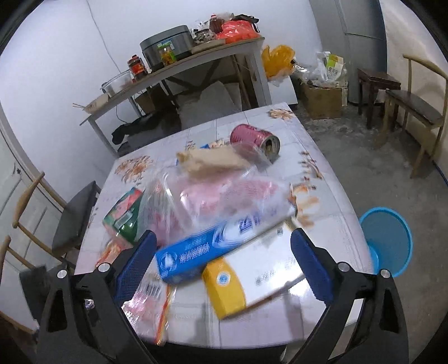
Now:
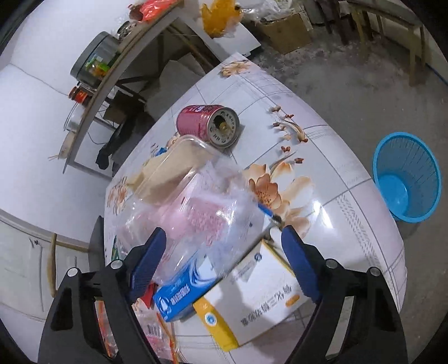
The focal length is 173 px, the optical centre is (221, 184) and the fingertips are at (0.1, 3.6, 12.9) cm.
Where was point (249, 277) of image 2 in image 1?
[270, 244]
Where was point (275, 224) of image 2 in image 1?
[294, 216]
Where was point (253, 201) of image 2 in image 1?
[285, 196]
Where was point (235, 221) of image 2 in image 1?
[269, 203]
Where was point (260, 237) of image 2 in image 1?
[283, 219]
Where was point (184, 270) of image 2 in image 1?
[208, 231]
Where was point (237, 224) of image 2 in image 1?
[270, 205]
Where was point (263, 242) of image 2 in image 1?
[285, 222]
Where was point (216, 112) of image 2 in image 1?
[270, 137]
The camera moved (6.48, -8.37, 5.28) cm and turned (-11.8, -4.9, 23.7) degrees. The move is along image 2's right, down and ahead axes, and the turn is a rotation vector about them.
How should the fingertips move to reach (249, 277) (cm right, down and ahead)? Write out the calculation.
Same point in image 1: (270, 244)
Lens distortion: noticeable, but triangulation still works here
Corrected for the turn = (270, 244) rotated by (11.8, 4.9, -23.7) degrees = (297, 181)
Disparity in y = 181 - 277 = -96 px
Pixels from centre = 181 - 184 = -3 px
Depth = (focal length · move down - pixels from centre · move ahead) / disparity = (173 · (-8.37) - (-3) · 5.28) / (-96) = (-1448.01 - (-15.84)) / (-96) = -1432.17 / (-96) = 14.9 cm
Right of the camera ≈ 2.7 cm
Down from the camera ≈ 8.9 cm
Offset = (right, down, depth) - fingertips = (2.7, 8.9, 14.9) - (0.1, 3.6, 12.9) = (2.6, 5.3, 2.0) cm
If I closed now, would that point be between the fingertips? no
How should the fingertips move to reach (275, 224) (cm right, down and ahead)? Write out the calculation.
Same point in image 1: (294, 216)
Lens distortion: small
Corrected for the turn = (294, 216) rotated by (11.8, 4.9, -23.7) degrees = (312, 145)
Disparity in y = 145 - 224 = -79 px
Pixels from centre = 145 - 184 = -39 px
Depth = (focal length · move down - pixels from centre · move ahead) / disparity = (173 · (-8.37) - (-39) · 5.28) / (-79) = (-1448.01 - (-205.92)) / (-79) = -1242.09 / (-79) = 15.7 cm
Right of the camera ≈ 5.1 cm
Down from the camera ≈ 3.8 cm
Offset = (right, down, depth) - fingertips = (5.1, 3.8, 15.7) - (0.1, 3.6, 12.9) = (5.0, 0.2, 2.8) cm
If I closed now, would that point be between the fingertips? no
